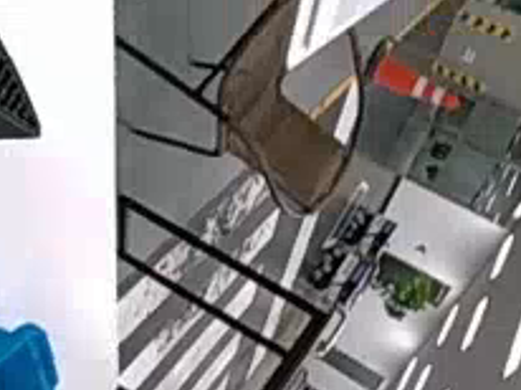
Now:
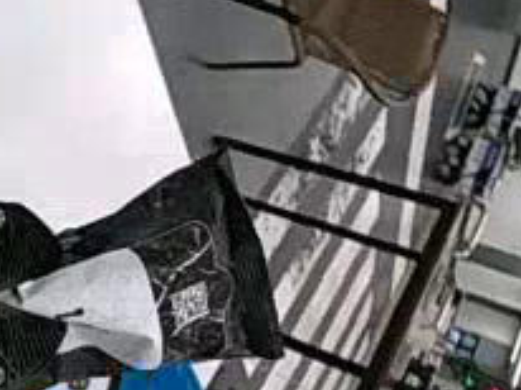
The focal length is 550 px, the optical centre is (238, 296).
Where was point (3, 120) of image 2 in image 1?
out of view
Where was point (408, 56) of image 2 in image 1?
[311, 177]
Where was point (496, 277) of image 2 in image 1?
[343, 380]
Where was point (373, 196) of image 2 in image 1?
[250, 285]
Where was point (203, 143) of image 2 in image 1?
hidden
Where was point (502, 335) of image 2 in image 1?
out of view
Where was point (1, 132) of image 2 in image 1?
out of view
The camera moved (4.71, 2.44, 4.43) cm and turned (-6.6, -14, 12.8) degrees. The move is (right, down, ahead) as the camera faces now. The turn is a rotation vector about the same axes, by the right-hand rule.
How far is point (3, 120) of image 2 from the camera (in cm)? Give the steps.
Match in image 1: out of view, so can't triangulate
Depth by eye ≈ 39.8 cm
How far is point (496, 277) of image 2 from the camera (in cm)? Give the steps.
Match in image 1: (343, 380)
Lens distortion: small
With the camera's turn undone = (343, 380) rotated by (6.6, 14, -12.8) degrees = (500, 278)
Parallax in x = 500 − 496 = 4 px, too small to triangulate
Depth by eye ≈ 940.2 cm
